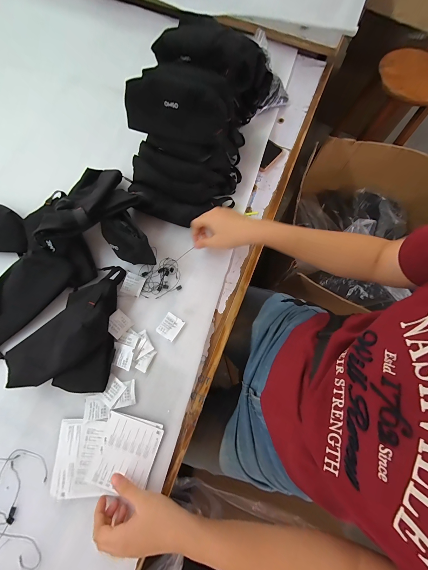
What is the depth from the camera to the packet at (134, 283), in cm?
44.5
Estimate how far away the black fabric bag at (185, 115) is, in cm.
42.0
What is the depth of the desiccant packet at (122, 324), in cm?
41.6
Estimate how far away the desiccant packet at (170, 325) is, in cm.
42.2
